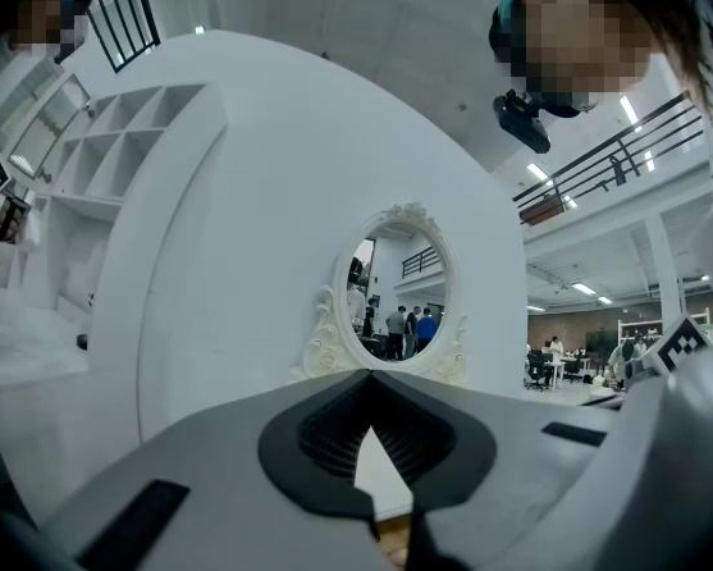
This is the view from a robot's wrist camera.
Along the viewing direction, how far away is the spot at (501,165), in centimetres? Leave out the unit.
359.6
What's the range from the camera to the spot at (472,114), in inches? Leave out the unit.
116.8
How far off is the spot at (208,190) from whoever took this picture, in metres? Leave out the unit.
0.662
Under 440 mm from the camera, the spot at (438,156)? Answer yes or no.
no
